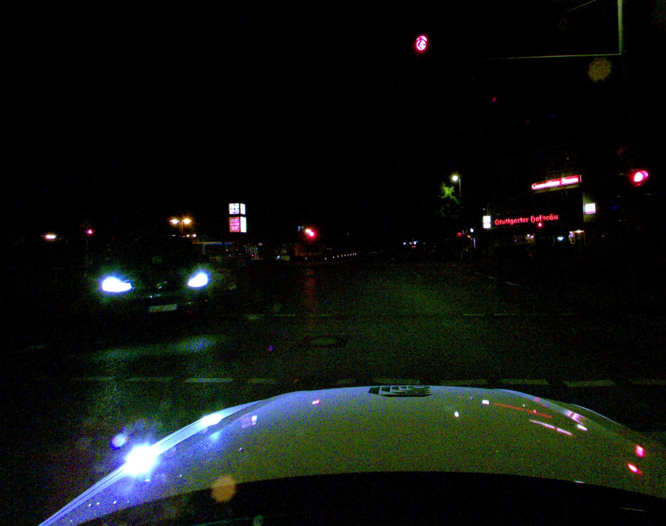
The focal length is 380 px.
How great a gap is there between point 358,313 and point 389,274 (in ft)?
41.0

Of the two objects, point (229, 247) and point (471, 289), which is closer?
point (471, 289)

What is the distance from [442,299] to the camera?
10.4m

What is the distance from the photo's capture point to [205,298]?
895 centimetres

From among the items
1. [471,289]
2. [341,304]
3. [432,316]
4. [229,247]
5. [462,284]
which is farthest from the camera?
[229,247]

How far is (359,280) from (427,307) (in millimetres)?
8015

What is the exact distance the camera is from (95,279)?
80.7 ft

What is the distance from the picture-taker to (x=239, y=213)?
31.7 metres

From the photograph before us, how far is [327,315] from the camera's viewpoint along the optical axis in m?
8.61

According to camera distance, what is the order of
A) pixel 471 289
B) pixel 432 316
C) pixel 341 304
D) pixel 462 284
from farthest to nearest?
1. pixel 462 284
2. pixel 471 289
3. pixel 341 304
4. pixel 432 316

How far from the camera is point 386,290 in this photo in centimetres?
1287

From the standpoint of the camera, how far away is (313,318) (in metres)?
8.33

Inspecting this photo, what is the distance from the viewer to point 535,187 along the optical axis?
109 feet

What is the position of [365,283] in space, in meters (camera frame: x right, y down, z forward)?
(1.41, 0.83, 15.92)

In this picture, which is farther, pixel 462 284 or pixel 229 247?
pixel 229 247

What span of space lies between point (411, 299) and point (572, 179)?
28231 millimetres

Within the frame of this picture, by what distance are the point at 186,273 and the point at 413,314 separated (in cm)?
498

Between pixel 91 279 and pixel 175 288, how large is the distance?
63.1 ft

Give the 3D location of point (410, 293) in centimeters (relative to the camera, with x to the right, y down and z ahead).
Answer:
(247, 96, 1176)

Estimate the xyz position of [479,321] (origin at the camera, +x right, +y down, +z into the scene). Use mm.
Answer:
(2901, 1158, 7186)

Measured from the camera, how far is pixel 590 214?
97.9 feet

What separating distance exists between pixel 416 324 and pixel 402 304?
2.63m

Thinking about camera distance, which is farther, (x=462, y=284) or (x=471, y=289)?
(x=462, y=284)
